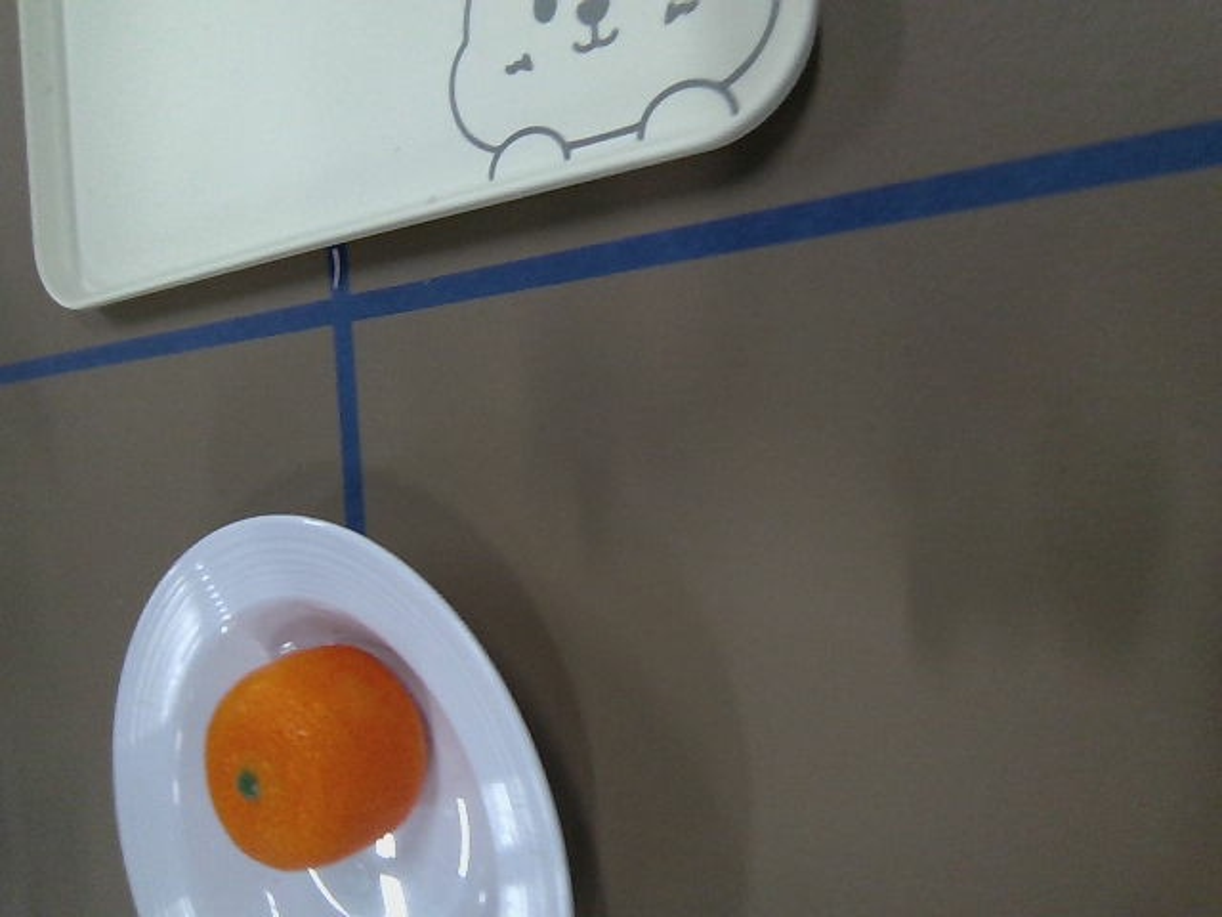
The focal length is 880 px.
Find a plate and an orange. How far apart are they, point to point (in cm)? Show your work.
Plate: at (270, 587), depth: about 30.8 cm
Orange: at (316, 749), depth: about 26.7 cm
Offset across the image: about 5.2 cm
Depth offset = 30.8 - 26.7 = 4.1 cm
Total distance = sqrt(offset across the image^2 + depth offset^2) = sqrt(5.2^2 + 4.1^2) = 6.6 cm
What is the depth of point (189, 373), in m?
0.375
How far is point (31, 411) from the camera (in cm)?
43.0
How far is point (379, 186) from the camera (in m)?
0.314
